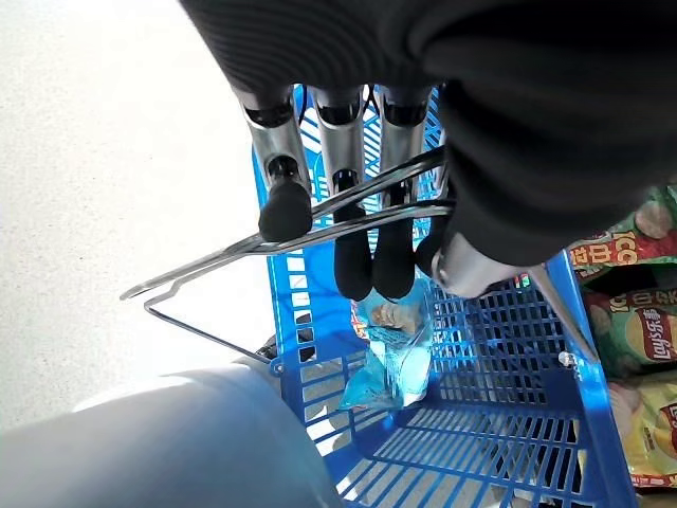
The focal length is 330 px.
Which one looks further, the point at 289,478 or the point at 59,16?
the point at 59,16

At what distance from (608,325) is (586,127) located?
22.68 inches

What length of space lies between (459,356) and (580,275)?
0.27 meters

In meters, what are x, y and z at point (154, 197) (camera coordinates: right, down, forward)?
(-0.368, -0.146, 0.641)

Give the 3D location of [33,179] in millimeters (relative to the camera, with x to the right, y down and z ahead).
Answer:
(-569, -171, 601)

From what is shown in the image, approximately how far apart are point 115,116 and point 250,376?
2.325 feet

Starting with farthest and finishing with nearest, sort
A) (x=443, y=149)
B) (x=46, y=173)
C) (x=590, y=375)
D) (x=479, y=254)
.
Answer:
1. (x=46, y=173)
2. (x=590, y=375)
3. (x=443, y=149)
4. (x=479, y=254)

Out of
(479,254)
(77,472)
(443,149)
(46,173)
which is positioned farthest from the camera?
(46,173)

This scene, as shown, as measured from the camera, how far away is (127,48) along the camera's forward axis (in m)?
0.71

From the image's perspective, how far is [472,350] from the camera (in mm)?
400

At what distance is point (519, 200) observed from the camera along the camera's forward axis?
62mm

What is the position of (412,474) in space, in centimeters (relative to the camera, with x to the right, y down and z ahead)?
(6.1, 18.6, 30.6)

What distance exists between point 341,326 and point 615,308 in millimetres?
411

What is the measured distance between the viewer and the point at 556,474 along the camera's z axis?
10.12 inches

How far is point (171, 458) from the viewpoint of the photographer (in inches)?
5.49

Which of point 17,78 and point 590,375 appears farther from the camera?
point 17,78

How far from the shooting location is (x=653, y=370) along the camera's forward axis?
1.448 feet

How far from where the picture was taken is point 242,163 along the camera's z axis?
69.9cm

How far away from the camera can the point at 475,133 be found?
59mm

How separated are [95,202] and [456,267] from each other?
28.71 inches

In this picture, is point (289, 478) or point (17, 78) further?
point (17, 78)

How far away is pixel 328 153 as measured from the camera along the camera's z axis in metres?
0.13

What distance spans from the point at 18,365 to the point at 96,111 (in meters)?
0.49
